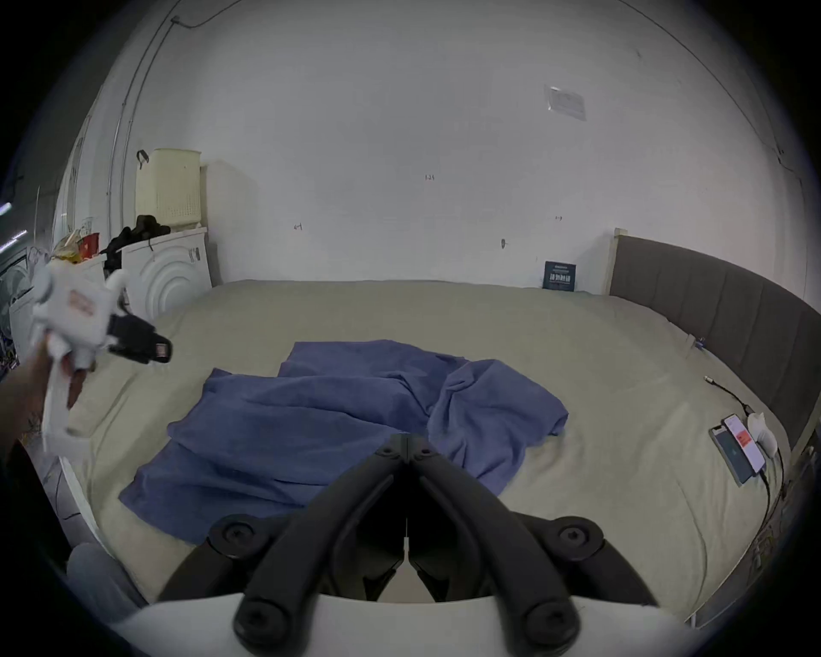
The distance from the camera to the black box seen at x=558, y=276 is 1015 mm.
